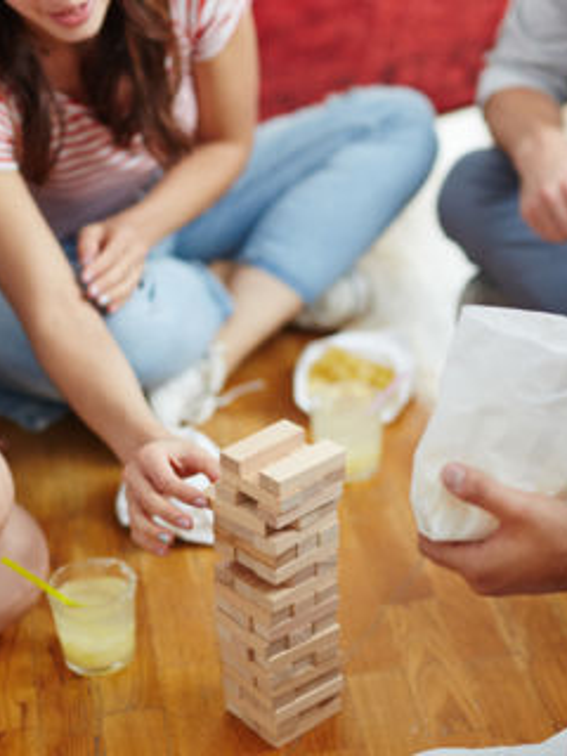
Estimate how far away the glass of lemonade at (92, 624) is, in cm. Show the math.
Edges: (92, 558), (92, 676)
Physical size ~ 13.5 cm
Apparent size = 676 - 558 = 118 px
Focal length ~ 1190 px
Distance = focal length * physical size / apparent size = 1190 * 13.5 / 118 = 136.1 cm
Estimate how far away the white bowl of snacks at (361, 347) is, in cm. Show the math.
Edges: (292, 377), (415, 377)
Physical size ~ 19.1 cm
Apparent size = 415 - 292 = 123 px
Distance = focal length * physical size / apparent size = 1190 * 19.1 / 123 = 184.8 cm
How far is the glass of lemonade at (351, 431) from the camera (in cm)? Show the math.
Edges: (348, 382), (348, 483)
Physical size ~ 14.3 cm
Apparent size = 483 - 382 = 101 px
Distance = focal length * physical size / apparent size = 1190 * 14.3 / 101 = 168.5 cm
